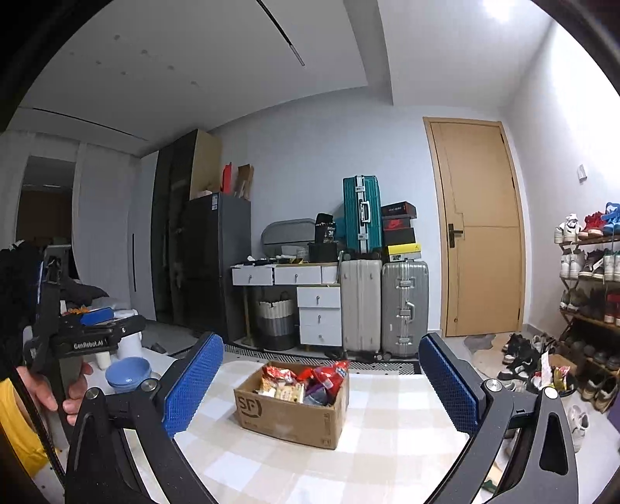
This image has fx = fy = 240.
(1) Determine whether the spot at pixel x=385, y=289 is positioned farther from the camera than the spot at pixel x=228, y=291. Yes or no?
Solution: no
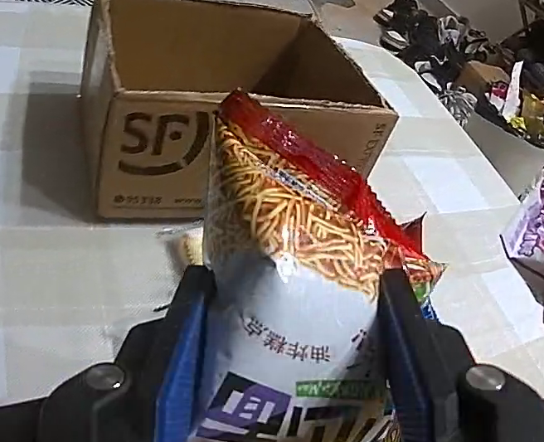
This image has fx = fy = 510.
(2) Determine whether the spot at pixel x=64, y=259 is positioned farther from the camera than the spot at pixel x=290, y=273. Yes or no?
Solution: yes
